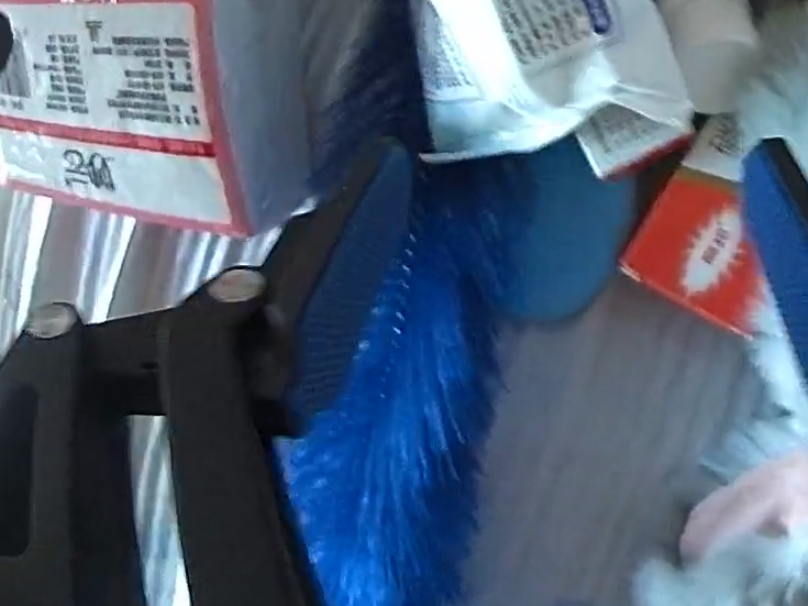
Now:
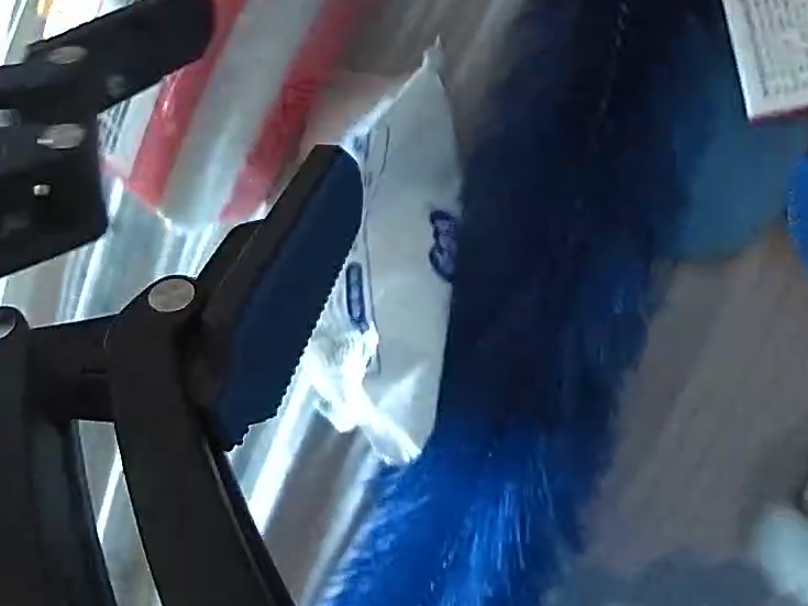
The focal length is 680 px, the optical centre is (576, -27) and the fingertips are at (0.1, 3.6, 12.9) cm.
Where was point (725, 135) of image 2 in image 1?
[546, 202]
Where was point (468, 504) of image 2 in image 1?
[341, 560]
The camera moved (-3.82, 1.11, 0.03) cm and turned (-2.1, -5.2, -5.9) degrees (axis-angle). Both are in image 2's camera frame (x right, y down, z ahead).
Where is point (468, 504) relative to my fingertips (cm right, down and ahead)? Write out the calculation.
Same point in image 1: (341, 560)
Lens distortion: too large to triangulate
Depth ≈ 14.3 cm
Right of the camera ≈ -2.9 cm
Down from the camera ≈ 14.6 cm
Offset = (right, down, depth) - fingertips = (-2.9, 14.6, 14.3) - (0.1, 3.6, 12.9) = (-3.0, 11.0, 1.4) cm
Between the fingers? no
